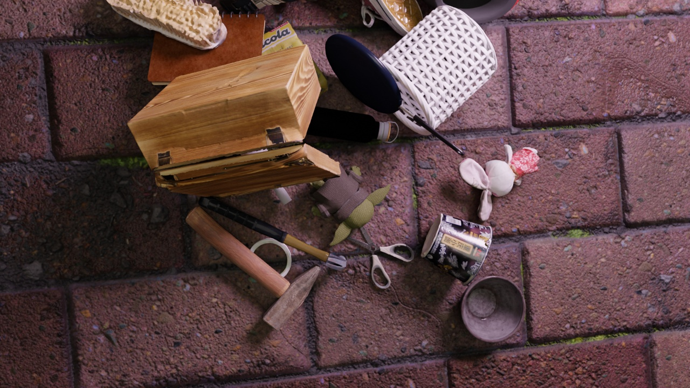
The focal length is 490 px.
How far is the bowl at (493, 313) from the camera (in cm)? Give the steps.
Opposite edges: (493, 276), (493, 343)
Physical size ≈ 14.9 cm
Apparent size = 343 - 276 = 67 px
Distance = focal length * physical size / apparent size = 490 * 14.9 / 67 = 109.0 cm
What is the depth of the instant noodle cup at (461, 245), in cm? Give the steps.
Opposite edges: (490, 226), (463, 284)
Physical size ≈ 13.6 cm
Apparent size = sqrt((490 - 463)^2 + (284 - 226)^2) = 64 px
Distance = focal length * physical size / apparent size = 490 * 13.6 / 64 = 104.1 cm
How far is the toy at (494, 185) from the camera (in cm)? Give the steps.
Opposite edges: (465, 181), (537, 150)
Physical size ≈ 17.4 cm
Apparent size = sqrt((537 - 465)^2 + (181 - 150)^2) = 78 px
Distance = focal length * physical size / apparent size = 490 * 17.4 / 78 = 109.3 cm
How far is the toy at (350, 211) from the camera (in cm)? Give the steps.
Opposite edges: (325, 216), (389, 184)
Physical size ≈ 15.2 cm
Apparent size = sqrt((389 - 325)^2 + (216 - 184)^2) = 72 px
Distance = focal length * physical size / apparent size = 490 * 15.2 / 72 = 103.4 cm
